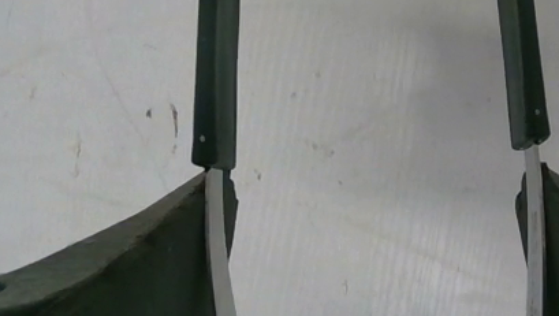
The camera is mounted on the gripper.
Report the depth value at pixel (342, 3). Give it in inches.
11.2 inches
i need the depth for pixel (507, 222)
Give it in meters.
0.269 meters
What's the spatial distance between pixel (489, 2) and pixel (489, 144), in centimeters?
6.6 centimeters
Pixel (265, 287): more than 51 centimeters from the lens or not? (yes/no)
no
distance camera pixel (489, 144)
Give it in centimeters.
26.6 centimeters
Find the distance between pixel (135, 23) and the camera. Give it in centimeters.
33.3 centimeters
